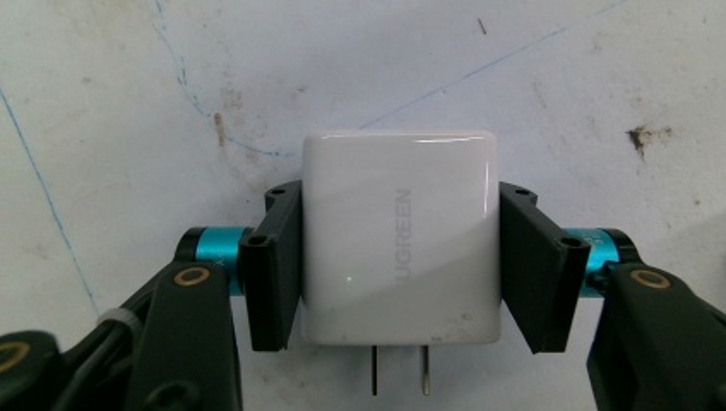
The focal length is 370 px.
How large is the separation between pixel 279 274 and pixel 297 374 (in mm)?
56

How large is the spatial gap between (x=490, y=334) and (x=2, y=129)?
15.4 cm

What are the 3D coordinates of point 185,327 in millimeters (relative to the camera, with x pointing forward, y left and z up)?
(54, 26, -18)

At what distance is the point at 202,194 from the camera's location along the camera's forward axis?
0.114 metres

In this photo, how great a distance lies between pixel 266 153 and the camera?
0.375 ft

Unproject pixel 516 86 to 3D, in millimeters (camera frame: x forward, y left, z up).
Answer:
(114, -47, 37)

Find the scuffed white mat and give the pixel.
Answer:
(555, 77)

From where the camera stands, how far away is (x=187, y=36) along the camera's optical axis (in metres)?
0.117

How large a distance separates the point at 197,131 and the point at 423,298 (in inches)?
3.38

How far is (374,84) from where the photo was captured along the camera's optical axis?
11.5 cm

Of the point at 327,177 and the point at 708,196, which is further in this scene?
the point at 708,196

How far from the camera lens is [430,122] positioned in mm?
114

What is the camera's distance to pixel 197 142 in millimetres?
115

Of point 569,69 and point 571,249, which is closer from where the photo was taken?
point 571,249

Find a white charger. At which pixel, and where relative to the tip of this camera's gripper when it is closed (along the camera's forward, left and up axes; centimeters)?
[399, 235], offset (-3.7, 0.2, 0.1)

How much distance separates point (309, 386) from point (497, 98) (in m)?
0.104

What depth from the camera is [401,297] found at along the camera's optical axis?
76 mm

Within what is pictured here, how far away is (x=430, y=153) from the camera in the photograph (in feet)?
0.252

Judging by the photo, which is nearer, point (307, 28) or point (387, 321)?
point (387, 321)
